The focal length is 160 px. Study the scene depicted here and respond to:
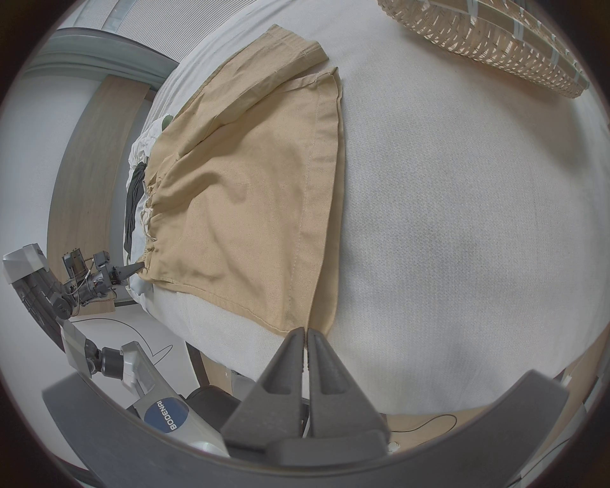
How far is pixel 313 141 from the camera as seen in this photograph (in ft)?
0.412

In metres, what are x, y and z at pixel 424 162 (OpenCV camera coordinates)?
(0.083, -0.057, 0.091)

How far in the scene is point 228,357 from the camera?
0.640ft

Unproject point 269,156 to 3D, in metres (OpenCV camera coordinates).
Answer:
(-0.035, -0.087, 0.149)

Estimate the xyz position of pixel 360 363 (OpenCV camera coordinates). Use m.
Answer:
(0.046, 0.097, 0.112)

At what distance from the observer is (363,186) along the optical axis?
112 millimetres

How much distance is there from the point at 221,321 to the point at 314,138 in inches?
9.29

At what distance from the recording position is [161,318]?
1.073 ft

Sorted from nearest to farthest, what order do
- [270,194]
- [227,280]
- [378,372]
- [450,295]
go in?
[450,295]
[378,372]
[270,194]
[227,280]

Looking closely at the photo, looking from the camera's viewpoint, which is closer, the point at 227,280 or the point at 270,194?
the point at 270,194

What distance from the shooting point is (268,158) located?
150 mm

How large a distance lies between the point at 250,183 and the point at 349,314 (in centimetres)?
15.5

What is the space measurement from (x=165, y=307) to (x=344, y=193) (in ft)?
1.470

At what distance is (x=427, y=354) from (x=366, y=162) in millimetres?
151

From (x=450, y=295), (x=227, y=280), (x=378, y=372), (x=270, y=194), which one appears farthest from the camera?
(x=227, y=280)

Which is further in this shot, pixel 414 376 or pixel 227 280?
pixel 227 280

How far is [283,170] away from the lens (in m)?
0.141

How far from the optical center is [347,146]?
0.383ft

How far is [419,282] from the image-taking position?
95 mm

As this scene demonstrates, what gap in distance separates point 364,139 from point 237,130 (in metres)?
0.148

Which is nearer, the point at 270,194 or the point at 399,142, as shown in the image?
the point at 399,142

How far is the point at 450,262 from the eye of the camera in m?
0.086

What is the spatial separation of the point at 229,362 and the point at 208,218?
20.6cm
